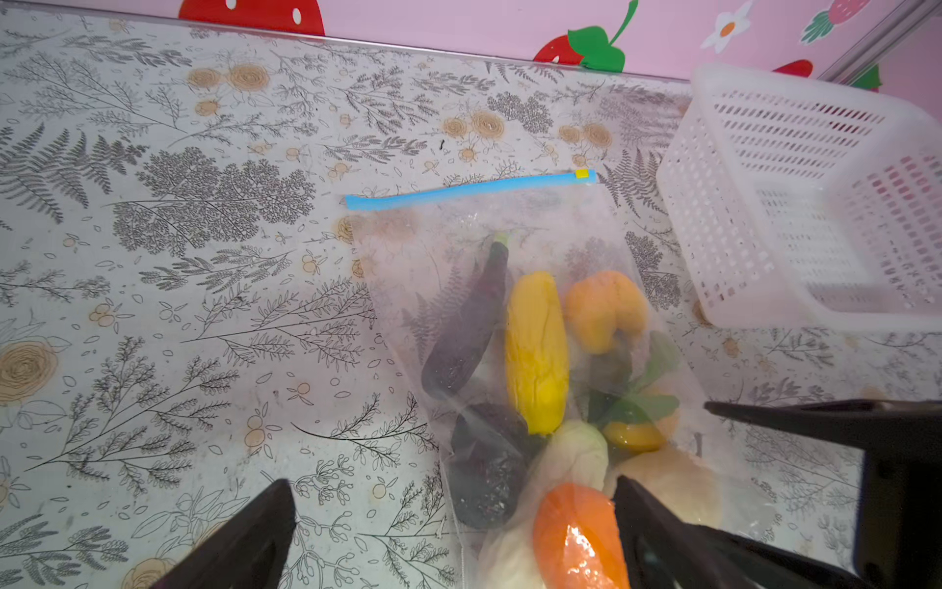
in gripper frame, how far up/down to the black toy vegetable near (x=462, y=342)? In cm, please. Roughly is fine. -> down by 7
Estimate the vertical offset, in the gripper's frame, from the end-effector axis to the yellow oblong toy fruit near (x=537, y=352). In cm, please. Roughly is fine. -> down by 5
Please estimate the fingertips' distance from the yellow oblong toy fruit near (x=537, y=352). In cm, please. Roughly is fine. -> 17
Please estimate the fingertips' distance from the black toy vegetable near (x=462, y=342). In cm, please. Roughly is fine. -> 19
